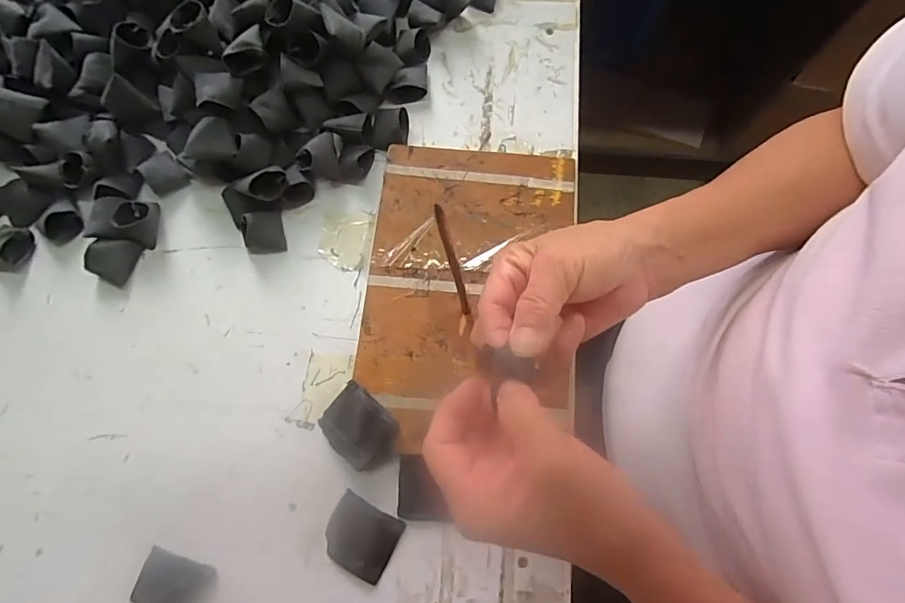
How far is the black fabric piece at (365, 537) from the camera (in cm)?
37.3
